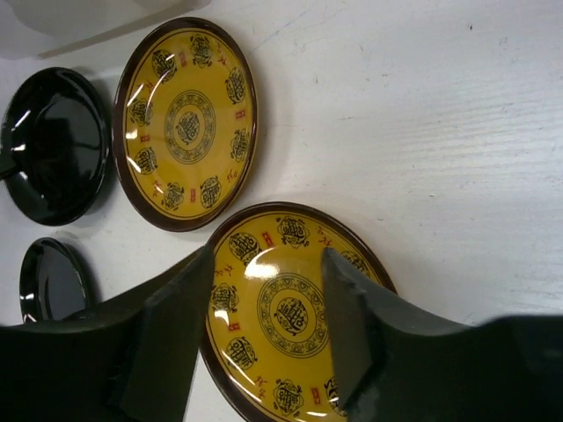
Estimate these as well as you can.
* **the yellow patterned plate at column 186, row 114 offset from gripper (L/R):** Left by 6.6cm
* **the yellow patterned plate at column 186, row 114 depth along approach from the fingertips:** 13.9cm
